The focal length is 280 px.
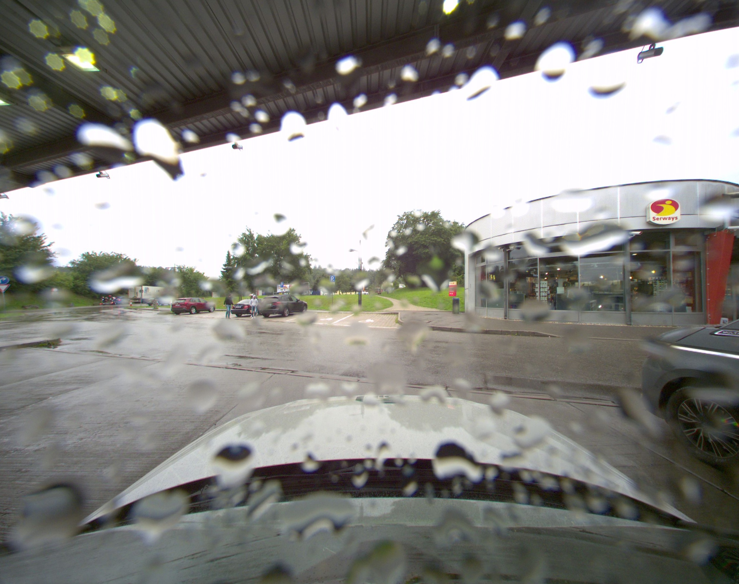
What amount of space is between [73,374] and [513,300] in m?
15.7

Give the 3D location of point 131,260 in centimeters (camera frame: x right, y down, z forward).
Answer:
(-6433, -783, 7318)

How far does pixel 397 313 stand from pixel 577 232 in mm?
10871

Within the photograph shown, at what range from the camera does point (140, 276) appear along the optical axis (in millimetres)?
73125

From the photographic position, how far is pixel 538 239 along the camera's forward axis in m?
12.7

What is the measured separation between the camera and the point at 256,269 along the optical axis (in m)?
56.3

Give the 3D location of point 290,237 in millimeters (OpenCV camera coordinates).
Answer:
(-16530, -10180, 54008)

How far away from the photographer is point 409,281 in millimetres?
53794

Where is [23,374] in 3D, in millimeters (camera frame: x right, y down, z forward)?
(-6821, 1615, 5375)

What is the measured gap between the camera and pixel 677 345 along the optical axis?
2.66 m

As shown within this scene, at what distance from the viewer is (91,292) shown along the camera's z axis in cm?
5348

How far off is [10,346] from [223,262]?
4274 cm

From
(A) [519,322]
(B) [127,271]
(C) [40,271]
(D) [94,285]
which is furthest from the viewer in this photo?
(B) [127,271]

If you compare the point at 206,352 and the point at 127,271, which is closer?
the point at 206,352

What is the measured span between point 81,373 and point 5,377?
3.89ft

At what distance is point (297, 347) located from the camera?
7898 millimetres

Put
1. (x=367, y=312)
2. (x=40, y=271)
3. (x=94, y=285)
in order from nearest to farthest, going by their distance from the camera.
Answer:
(x=367, y=312) < (x=40, y=271) < (x=94, y=285)

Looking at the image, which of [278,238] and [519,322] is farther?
[278,238]

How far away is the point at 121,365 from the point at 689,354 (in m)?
9.22

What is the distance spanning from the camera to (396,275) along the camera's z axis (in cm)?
5045

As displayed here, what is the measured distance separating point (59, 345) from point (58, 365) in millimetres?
4275

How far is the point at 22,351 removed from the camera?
7772 millimetres

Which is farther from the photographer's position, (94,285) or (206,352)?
(94,285)
